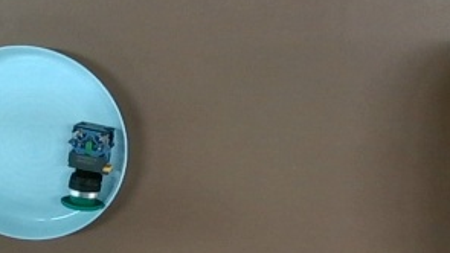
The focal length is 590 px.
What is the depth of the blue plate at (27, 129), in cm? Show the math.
True span: about 18.5 cm
Edge pixels: (27, 46), (27, 240)
Span in pixels = 240 - 46 = 194 px
Distance = focal length * true span / span in pixels = 590 * 18.5 / 194 = 56.3 cm
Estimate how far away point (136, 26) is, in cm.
54.4
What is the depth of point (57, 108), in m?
0.558
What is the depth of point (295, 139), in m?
0.568
